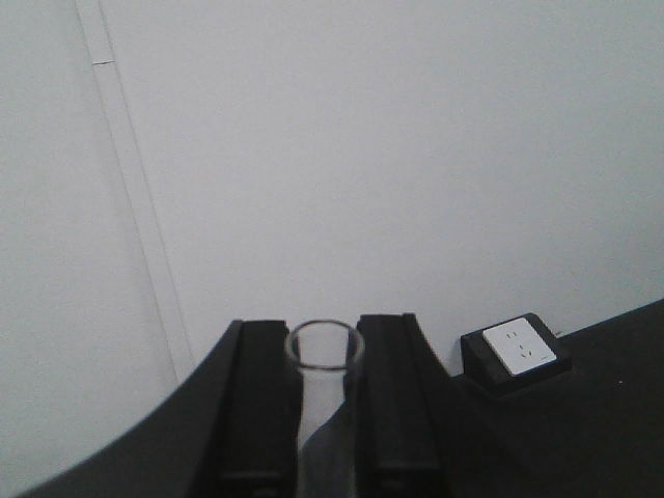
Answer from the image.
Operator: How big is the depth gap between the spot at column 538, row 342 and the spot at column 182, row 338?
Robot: It's 5.4 inches farther away.
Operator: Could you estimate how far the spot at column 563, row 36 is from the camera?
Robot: Somewhere near 32.4 inches.
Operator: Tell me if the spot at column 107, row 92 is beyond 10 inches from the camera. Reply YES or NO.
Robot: YES
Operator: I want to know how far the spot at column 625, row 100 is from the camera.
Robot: Looks like 35.0 inches.
